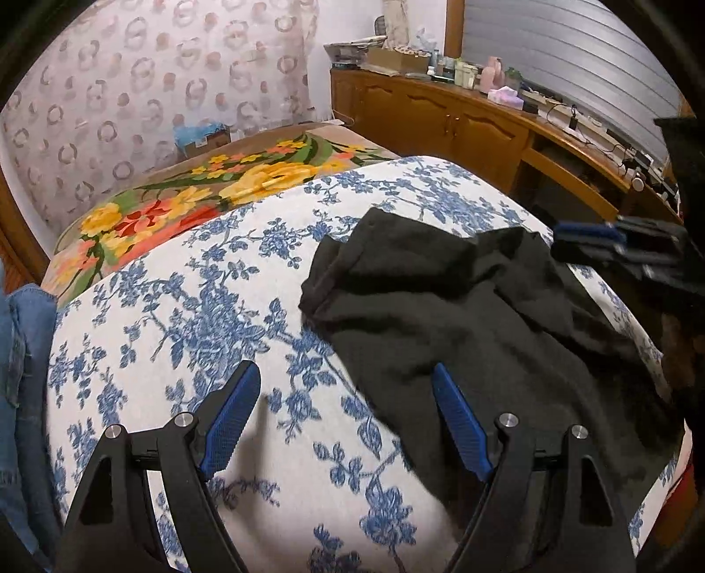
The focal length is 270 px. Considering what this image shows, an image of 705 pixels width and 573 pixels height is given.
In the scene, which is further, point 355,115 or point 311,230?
point 355,115

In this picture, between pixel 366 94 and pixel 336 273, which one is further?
pixel 366 94

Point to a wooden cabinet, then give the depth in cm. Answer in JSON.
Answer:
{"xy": [463, 119], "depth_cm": 99.7}

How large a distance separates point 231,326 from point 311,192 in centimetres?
14.6

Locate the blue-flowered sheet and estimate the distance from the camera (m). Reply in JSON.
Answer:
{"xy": [185, 318], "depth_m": 0.155}

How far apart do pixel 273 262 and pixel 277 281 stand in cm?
1.9

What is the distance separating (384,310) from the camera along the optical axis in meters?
0.140

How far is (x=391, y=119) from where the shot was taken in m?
1.364

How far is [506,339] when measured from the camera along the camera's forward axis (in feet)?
0.438

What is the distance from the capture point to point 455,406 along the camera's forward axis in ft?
0.283

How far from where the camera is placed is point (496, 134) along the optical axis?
90.2cm

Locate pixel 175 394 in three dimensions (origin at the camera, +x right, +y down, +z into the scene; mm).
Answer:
(-95, 54, 124)

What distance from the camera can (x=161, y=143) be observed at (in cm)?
121.6

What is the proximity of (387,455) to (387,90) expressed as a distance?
1730 millimetres

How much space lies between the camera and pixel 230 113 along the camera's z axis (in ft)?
4.448

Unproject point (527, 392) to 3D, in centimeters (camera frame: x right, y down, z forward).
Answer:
(9.8, 5.1, 11.7)

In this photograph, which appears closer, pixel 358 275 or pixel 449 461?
pixel 449 461

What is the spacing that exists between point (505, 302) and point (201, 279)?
0.205 metres

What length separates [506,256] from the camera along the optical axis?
0.170 metres
